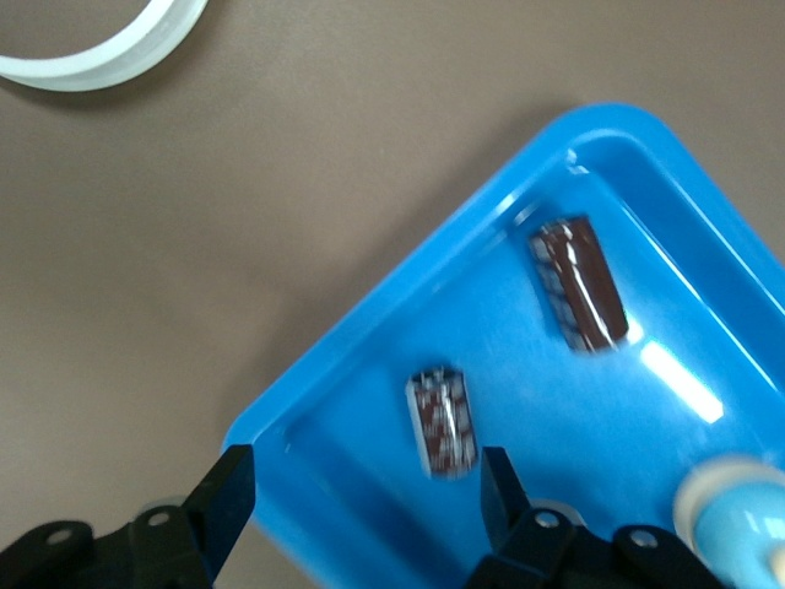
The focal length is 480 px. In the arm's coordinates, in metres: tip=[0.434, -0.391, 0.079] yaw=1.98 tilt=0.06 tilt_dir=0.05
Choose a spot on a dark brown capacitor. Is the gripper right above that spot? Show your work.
Dark brown capacitor: at (573, 270)
Where the gripper would land: (380, 394)
Gap right in the image ≈ 0.090 m
Gap up in the image ≈ 0.066 m
Image right, in the arm's axes = (cos(yaw), sin(yaw)) = (cos(1.98), sin(1.98)) = (-0.398, 0.917)
Image up, in the arm's axes = (-sin(yaw), cos(yaw)) = (-0.917, -0.398)
Move = gap right × image right + gap up × image up = 0.090 × (-0.398, 0.917) + 0.066 × (-0.917, -0.398) = (-0.096, 0.056) m
New position = tip + move = (0.434, -0.391) + (-0.096, 0.056) = (0.338, -0.335) m
Distance to move = √((-0.096)² + 0.056²) = 0.111 m
Lined up (within 0.02 m)? 0.111 ≥ 0.02, so no
